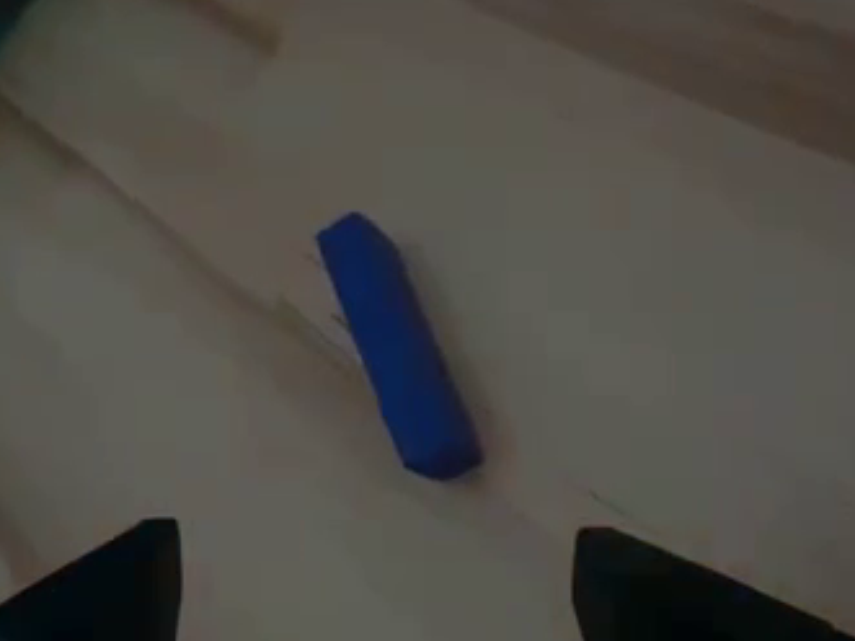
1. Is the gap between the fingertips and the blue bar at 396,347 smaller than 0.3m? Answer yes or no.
Yes
